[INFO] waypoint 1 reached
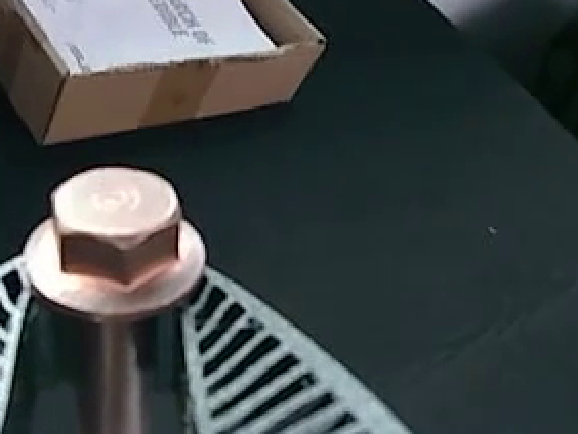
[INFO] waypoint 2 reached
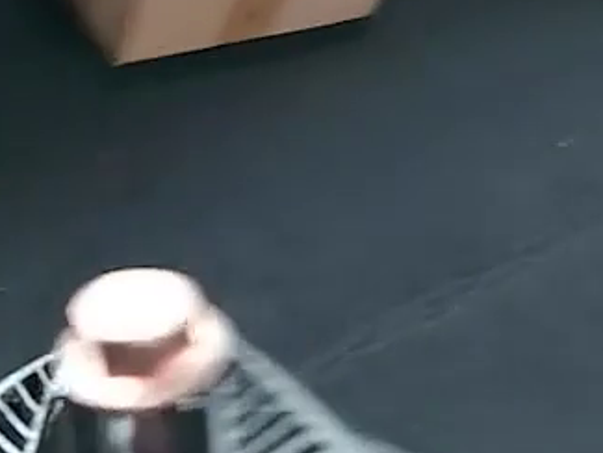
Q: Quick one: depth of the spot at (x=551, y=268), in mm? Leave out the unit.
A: 421
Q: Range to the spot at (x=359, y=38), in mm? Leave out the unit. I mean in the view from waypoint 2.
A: 456
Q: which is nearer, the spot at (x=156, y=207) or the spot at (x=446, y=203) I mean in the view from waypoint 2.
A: spot at (x=156, y=207)
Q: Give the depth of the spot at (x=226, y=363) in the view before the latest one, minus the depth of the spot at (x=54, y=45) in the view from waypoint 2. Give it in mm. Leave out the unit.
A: -274
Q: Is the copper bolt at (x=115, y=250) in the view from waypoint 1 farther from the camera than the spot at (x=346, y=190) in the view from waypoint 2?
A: No.
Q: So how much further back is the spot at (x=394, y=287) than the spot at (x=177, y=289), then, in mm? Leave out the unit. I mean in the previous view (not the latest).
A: 422
